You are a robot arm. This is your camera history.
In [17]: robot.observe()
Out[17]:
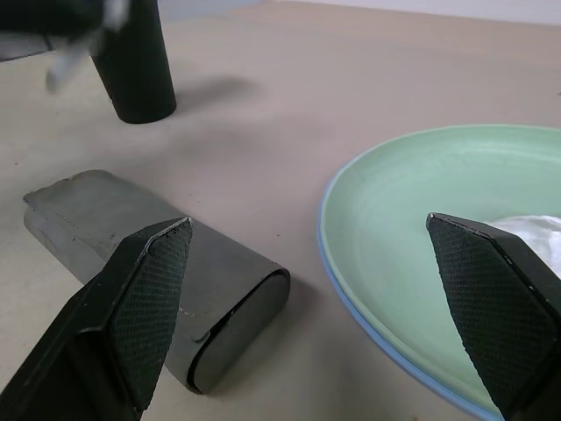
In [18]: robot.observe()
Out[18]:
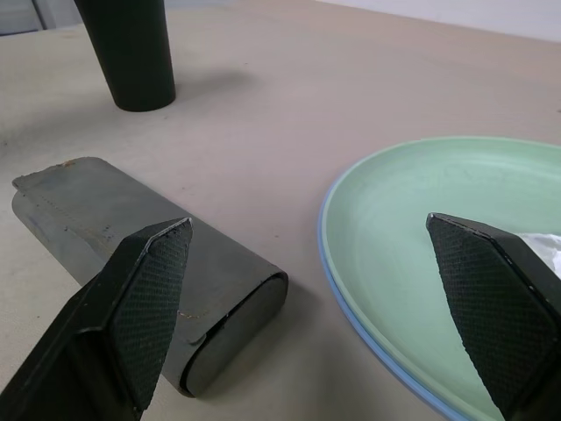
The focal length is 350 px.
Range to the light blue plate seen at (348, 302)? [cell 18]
roughly 0.125 m
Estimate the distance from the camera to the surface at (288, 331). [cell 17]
roughly 0.155 m
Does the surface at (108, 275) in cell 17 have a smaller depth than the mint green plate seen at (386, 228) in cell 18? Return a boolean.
true
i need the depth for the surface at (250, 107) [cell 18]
roughly 0.342 m
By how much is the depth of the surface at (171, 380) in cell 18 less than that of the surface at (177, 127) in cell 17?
0.215 m
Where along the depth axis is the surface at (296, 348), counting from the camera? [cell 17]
roughly 0.148 m
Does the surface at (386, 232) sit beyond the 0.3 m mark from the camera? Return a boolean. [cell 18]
false
